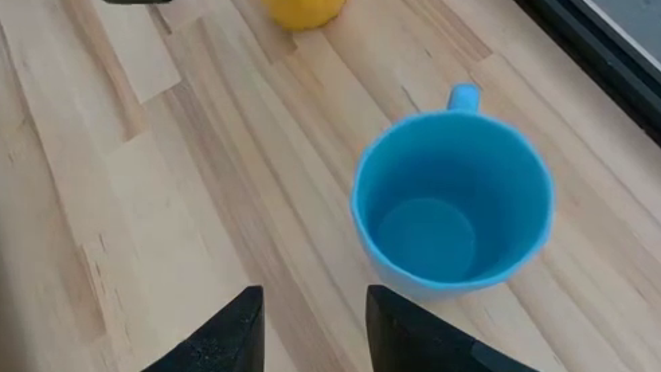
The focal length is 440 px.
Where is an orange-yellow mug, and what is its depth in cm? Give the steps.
Location: (304, 3)
Edges: (268, 6), (340, 6)
Apparent size = 340 - 268 = 72 px
Actual size ≈ 5.6 cm
Depth = focal length * actual size / apparent size = 440 * 5.6 / 72 = 34.2 cm
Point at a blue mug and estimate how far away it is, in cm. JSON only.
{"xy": [453, 186], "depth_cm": 26.6}
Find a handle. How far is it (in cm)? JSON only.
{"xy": [465, 90], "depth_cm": 23.2}
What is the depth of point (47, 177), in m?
0.365
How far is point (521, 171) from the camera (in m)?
0.205
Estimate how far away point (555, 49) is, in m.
0.316
